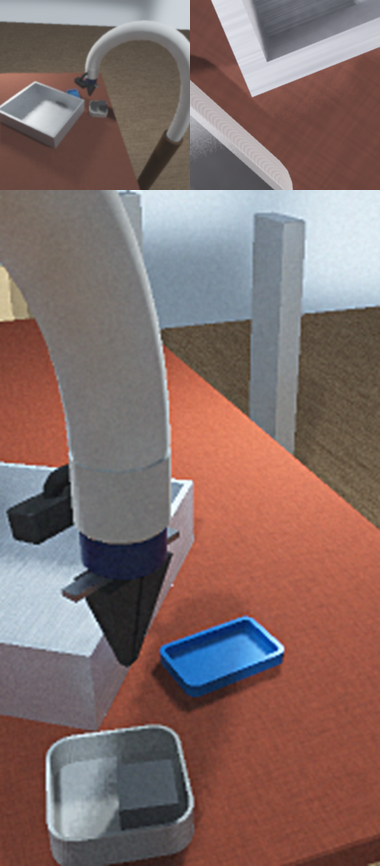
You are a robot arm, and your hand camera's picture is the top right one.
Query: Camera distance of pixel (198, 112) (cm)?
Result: 15.5
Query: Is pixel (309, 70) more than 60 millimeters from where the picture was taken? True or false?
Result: True.
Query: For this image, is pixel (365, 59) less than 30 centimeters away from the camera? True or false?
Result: True.
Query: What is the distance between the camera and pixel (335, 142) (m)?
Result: 0.188
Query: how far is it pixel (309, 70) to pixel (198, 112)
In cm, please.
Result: 6.8
